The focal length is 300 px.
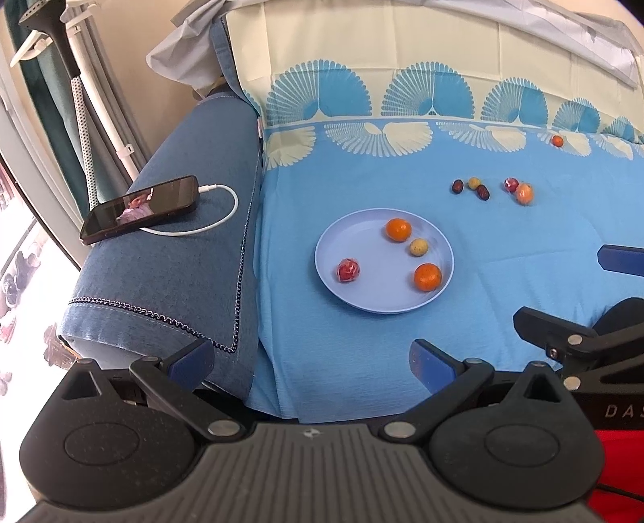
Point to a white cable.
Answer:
(235, 206)

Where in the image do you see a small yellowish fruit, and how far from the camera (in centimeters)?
[418,246], 41.8 centimeters

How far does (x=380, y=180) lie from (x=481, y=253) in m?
0.252

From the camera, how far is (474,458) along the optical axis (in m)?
0.046

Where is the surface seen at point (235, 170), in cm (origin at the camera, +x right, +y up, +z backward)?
(-13.2, 16.6, -47.0)

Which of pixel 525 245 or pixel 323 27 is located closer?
pixel 525 245

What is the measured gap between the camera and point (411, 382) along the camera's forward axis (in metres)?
0.318

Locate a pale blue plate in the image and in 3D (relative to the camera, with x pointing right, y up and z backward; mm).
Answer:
(333,257), at (29, 17, -441)

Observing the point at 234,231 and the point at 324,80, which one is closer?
the point at 234,231

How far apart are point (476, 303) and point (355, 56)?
62.4 cm

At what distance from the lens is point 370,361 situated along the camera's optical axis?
340mm

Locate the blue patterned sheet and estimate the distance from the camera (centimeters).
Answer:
(362, 361), 34.2 centimeters

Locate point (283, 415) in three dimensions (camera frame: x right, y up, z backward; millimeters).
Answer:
(-35, -165, -308)

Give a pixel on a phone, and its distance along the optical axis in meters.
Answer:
(138, 209), 0.315 meters

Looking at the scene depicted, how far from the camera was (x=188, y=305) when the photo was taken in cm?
27.6

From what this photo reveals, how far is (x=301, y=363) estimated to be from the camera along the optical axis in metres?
0.346

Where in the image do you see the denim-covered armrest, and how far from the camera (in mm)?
[173,257], 293 mm

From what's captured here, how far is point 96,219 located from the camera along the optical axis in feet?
1.011

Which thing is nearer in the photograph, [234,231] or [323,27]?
[234,231]

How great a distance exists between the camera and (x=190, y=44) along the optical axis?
1.775ft

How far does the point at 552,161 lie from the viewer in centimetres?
55.2

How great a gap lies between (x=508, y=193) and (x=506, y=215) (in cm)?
7.6
